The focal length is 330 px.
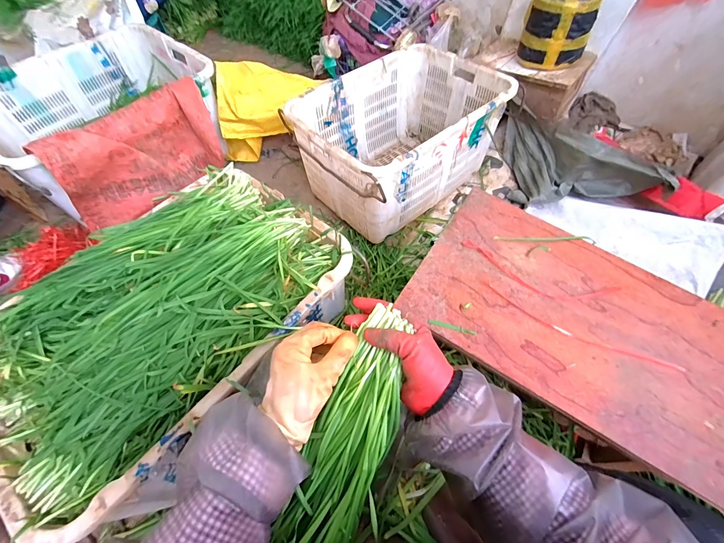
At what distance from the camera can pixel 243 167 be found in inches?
55.25

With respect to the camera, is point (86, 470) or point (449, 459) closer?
point (449, 459)

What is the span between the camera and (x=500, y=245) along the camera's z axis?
0.722 meters

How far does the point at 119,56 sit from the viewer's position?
1295mm

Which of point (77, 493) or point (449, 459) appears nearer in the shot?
point (449, 459)

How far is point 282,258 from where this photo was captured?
2.174 ft

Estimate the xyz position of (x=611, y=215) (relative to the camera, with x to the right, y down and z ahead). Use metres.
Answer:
(0.898, -0.202, 1.188)

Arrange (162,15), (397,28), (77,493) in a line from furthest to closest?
(162,15)
(397,28)
(77,493)

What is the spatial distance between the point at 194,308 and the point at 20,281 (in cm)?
93.3

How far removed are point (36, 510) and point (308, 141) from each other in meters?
0.962

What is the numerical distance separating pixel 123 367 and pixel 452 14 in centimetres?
191.6

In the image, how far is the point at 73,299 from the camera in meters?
0.620

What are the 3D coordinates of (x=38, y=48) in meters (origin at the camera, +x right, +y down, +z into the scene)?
(-1.119, -0.774, 1.144)

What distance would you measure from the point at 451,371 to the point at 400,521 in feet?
0.778

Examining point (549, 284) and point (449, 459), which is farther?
point (549, 284)

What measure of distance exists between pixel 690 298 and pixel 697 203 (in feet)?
2.306

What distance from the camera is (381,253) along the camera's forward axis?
45.13 inches

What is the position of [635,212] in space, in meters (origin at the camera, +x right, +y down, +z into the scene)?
(0.949, -0.203, 1.147)

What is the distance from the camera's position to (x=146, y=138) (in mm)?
1030

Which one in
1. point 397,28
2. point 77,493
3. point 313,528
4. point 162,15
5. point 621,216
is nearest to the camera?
point 313,528

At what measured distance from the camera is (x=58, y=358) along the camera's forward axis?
55.2cm

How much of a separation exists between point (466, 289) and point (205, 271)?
502mm

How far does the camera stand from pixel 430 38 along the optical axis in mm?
1611
